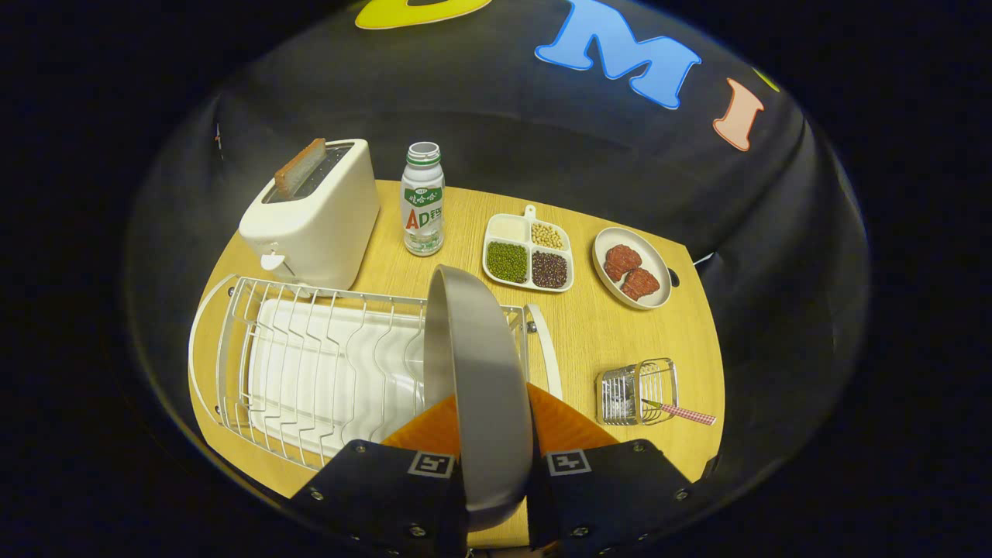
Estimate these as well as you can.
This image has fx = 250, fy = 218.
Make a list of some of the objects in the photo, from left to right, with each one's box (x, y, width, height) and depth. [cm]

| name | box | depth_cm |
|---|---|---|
| white toaster | [239, 139, 141, 151] | 20.6 |
| white bottle | [400, 142, 44, 114] | 25.3 |
| white divided plate | [482, 205, 92, 87] | 44.8 |
| white divided plate | [592, 227, 79, 82] | 50.9 |
| red meat piece | [604, 244, 38, 37] | 47.8 |
| red meat piece | [621, 267, 39, 34] | 45.6 |

